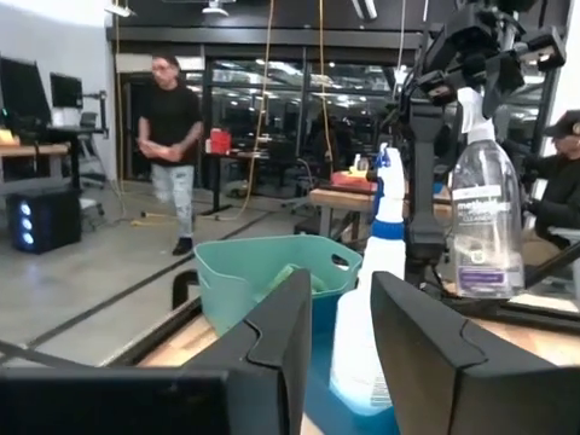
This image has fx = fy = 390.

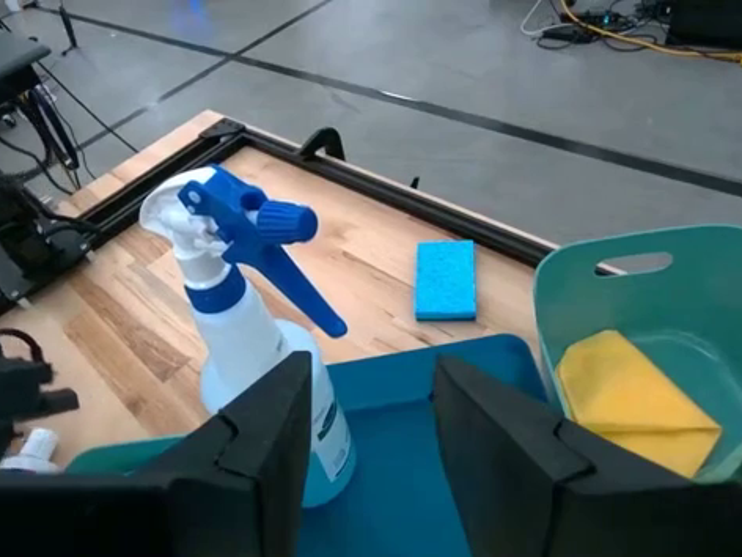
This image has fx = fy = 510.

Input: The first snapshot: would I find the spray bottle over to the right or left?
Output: right
